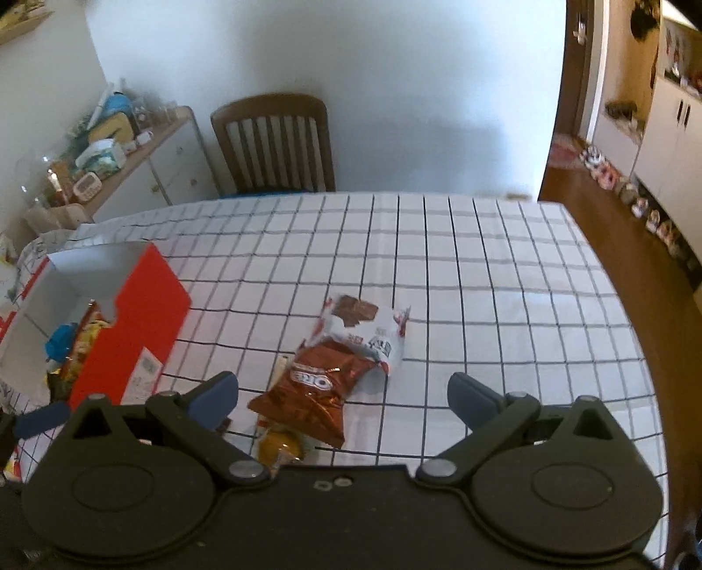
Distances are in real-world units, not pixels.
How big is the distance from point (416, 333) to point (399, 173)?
92.2cm

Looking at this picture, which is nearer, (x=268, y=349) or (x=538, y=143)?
(x=268, y=349)

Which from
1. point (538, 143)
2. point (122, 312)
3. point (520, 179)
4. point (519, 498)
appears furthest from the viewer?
point (520, 179)

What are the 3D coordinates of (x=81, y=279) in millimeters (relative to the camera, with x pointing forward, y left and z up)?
(386, 412, 31)

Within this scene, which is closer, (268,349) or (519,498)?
(519,498)

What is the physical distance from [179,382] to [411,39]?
100.5 cm

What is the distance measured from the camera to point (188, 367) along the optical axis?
325mm

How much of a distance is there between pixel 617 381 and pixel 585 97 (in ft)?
9.353

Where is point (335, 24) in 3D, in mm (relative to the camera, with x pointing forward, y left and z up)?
(696, 27, 794)

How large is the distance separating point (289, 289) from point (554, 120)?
1.071 meters

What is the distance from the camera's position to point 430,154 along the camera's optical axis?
1020 millimetres

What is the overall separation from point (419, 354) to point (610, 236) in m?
1.850

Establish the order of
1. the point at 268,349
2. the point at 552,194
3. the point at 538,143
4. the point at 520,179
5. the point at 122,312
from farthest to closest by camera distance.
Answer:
the point at 552,194 > the point at 520,179 > the point at 538,143 > the point at 268,349 > the point at 122,312

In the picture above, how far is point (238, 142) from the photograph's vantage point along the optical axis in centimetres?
102.3

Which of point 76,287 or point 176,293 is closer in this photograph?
point 176,293

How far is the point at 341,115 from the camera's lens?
3.105 ft

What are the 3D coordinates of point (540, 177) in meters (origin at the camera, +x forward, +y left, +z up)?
(1.006, -0.732, 0.456)

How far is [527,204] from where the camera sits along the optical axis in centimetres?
43.0

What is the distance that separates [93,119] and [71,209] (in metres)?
0.463

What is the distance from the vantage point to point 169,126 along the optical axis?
877 millimetres

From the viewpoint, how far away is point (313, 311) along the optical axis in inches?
13.96

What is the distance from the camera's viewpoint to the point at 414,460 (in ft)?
0.799

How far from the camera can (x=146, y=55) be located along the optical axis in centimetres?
73.6
